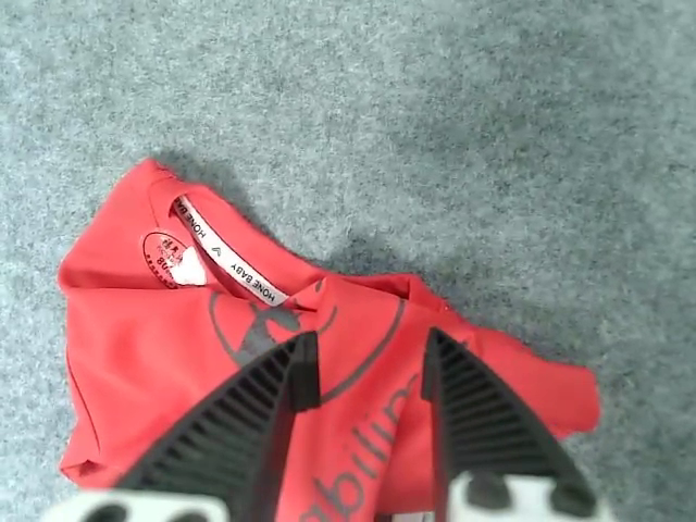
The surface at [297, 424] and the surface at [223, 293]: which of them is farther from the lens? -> surface at [223, 293]
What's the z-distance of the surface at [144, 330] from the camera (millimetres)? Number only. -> 222
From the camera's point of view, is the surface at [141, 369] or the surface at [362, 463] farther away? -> surface at [141, 369]
